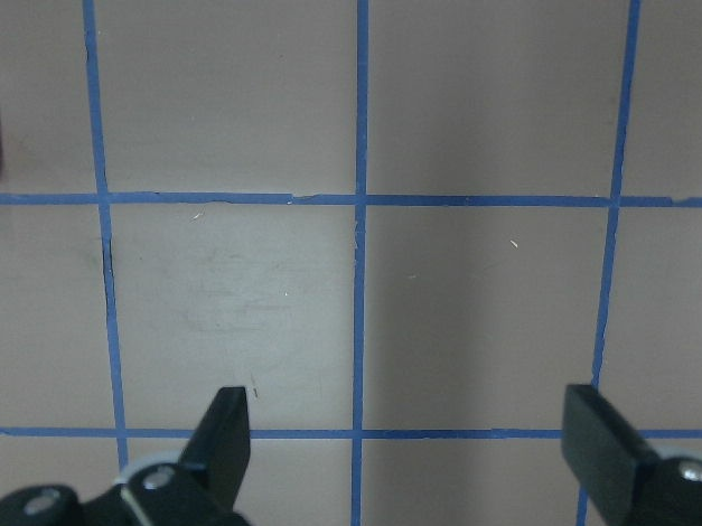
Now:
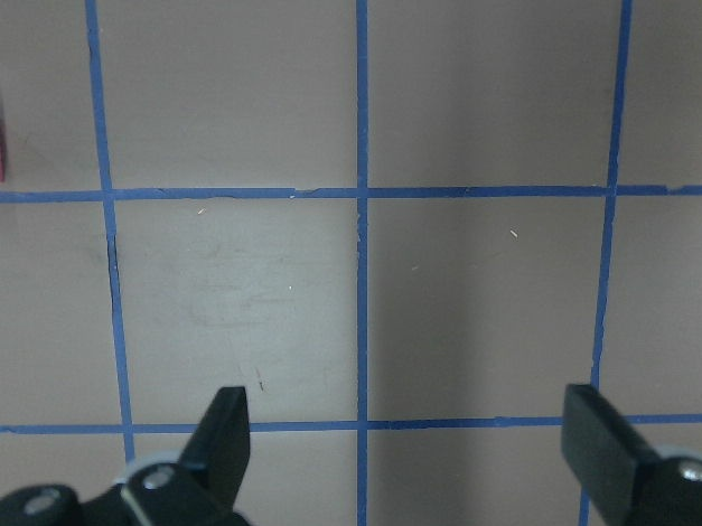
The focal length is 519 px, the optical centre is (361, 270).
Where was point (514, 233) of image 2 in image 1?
[514, 243]
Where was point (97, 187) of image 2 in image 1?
[93, 190]
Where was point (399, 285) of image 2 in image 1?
[396, 294]
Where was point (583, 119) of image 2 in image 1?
[588, 128]
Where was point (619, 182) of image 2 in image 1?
[623, 194]
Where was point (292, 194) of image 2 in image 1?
[290, 200]
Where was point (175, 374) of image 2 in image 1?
[169, 379]
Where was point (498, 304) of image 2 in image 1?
[497, 315]
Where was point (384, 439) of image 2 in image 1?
[379, 448]
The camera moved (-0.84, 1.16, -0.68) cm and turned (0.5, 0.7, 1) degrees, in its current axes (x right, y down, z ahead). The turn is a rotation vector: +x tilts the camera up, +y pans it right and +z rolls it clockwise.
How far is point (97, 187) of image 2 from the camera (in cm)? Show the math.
Same point in image 1: (93, 190)
Lens distortion: small
Corrected for the turn = (93, 190) rotated by (-0.5, -0.7, -1) degrees = (84, 199)
Parallax in x = 84 - 97 = -13 px
Pixels from centre = 84 - 361 = -277 px
Depth = (focal length * move right - pixels from centre * move ahead) / parallax = (519 * (-0.84) - (-277) * (-0.68)) / (-13) = (-435.96 - 188.36) / (-13) = -624.32 / (-13) = 48.0 cm
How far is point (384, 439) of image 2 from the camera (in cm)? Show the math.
Same point in image 1: (379, 448)
Lens distortion: small
Corrected for the turn = (379, 448) rotated by (-0.5, -0.7, -1) degrees = (376, 453)
Parallax in y = 453 - 439 = 14 px
Pixels from centre = 453 - 270 = 183 px
Depth = (focal length * move down - pixels from centre * move ahead) / parallax = (519 * 1.16 - 183 * (-0.68)) / 14 = (602.04 - (-124.44)) / 14 = 726.48 / 14 = 51.9 cm
